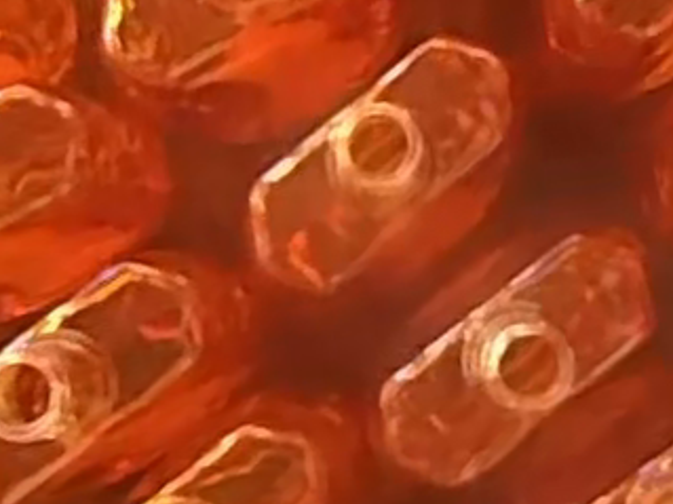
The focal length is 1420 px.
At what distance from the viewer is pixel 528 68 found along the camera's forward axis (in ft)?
1.772

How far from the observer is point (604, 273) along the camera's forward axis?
460 mm

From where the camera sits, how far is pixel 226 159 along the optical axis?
1.892 feet

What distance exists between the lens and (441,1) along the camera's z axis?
575mm

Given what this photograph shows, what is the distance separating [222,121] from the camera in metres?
0.567

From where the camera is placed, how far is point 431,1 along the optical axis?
0.573m

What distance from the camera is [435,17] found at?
0.576 metres

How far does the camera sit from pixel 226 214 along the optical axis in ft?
1.909
